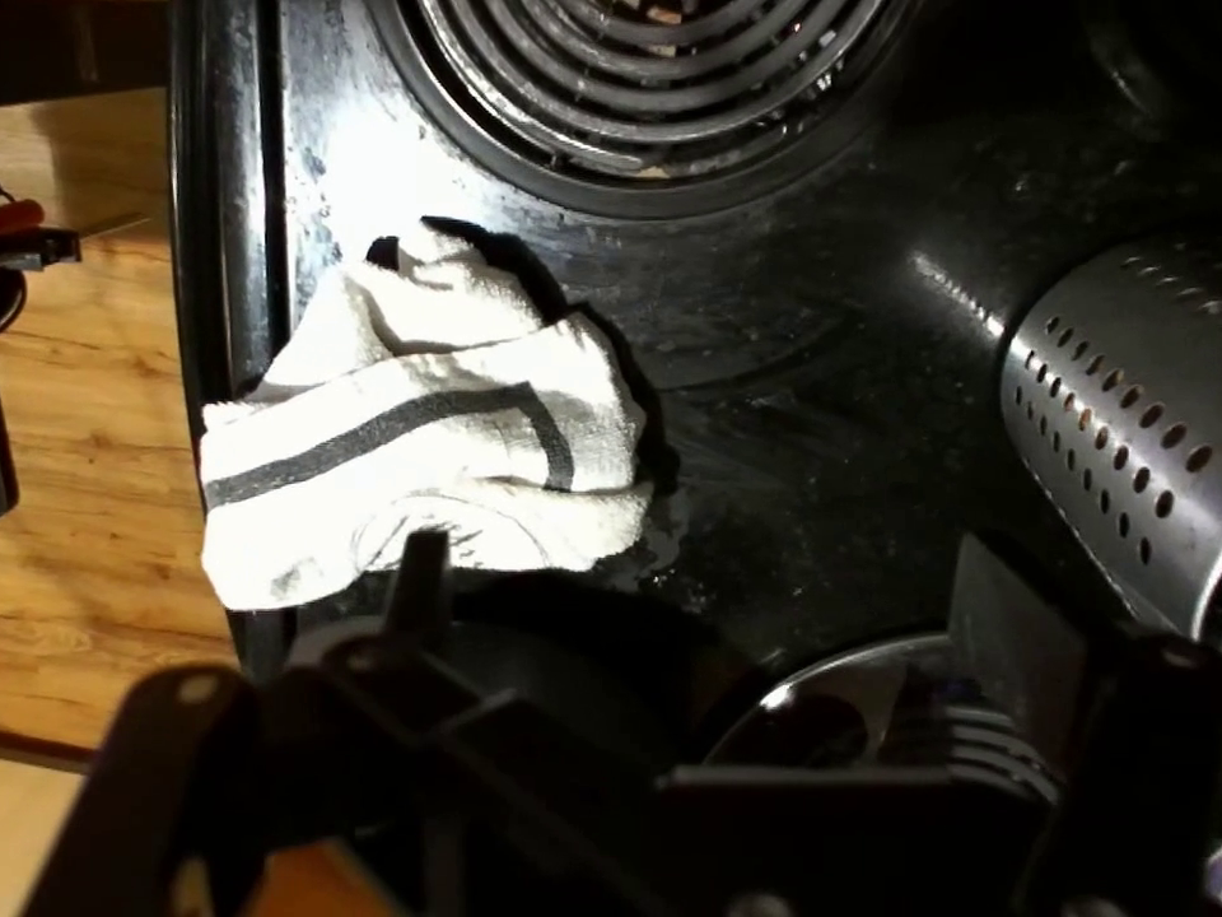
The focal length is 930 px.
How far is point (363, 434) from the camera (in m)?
0.377
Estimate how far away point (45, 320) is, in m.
1.505
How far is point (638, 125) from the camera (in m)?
0.368
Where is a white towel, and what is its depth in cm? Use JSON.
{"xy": [442, 415], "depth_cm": 37.2}
